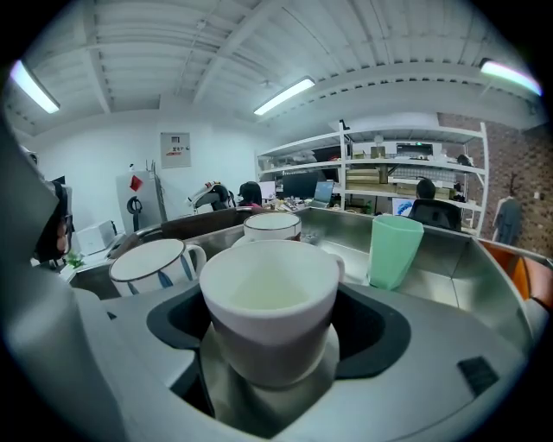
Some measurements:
lens-to-pixel (224, 133) distance:
2.29 m
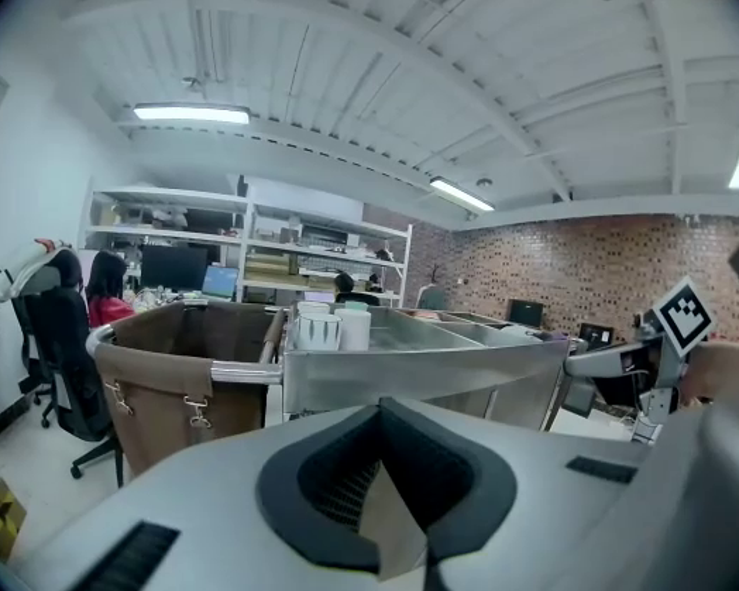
lens-to-pixel (323, 288) distance:
2.32 m
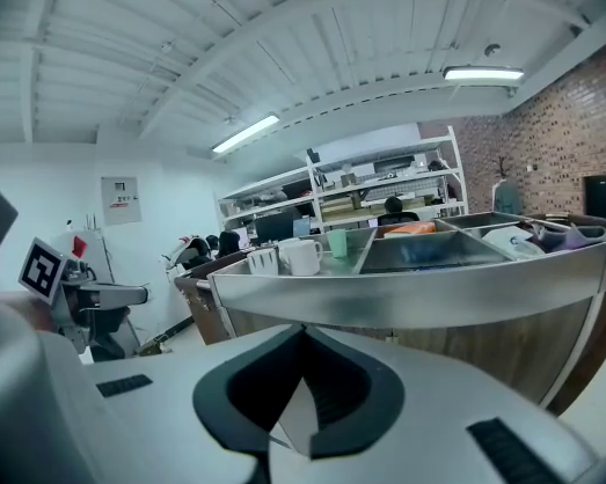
lens-to-pixel (196, 178) distance:
2.76 m
